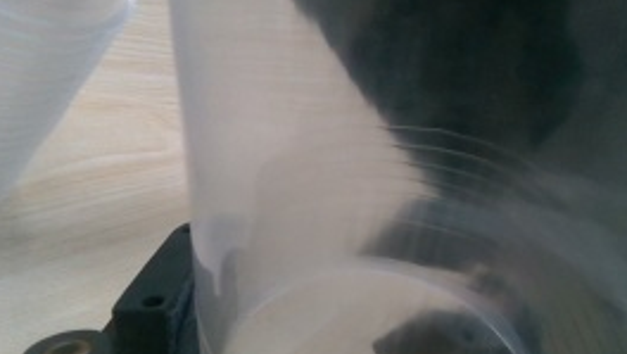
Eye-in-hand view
Operator: what is the distance from camera to pixel (122, 58) minus the distance to pixel (205, 348)
(Unit: millimeters)
Robot: 220
Operator: how about pixel (174, 293), is it farther than 42 mm from the camera
Answer yes or no.
Robot: yes
Operator: Quick check: how far is pixel (181, 179) from pixel (77, 112) in millimeters?
Robot: 58
Operator: What's the z-distance of pixel (13, 181) from the camera in millimeters?
Robot: 186
